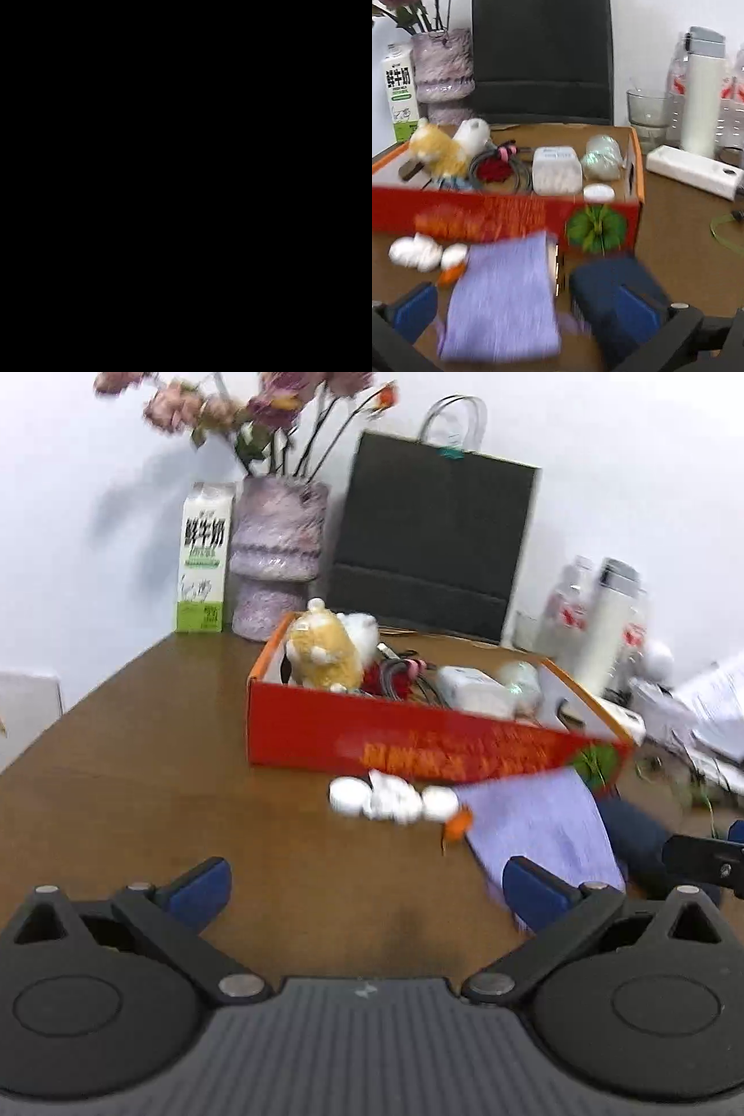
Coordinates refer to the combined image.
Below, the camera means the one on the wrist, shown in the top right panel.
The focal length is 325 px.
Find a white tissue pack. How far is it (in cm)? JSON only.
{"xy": [556, 171], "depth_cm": 41.6}
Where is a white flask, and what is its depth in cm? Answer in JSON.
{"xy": [702, 92], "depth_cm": 42.3}
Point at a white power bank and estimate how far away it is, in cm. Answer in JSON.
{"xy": [694, 171], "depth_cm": 42.0}
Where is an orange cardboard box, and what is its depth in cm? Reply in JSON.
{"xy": [483, 214], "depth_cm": 31.6}
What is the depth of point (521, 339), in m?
0.23
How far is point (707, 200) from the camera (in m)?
0.40
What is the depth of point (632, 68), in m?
0.57
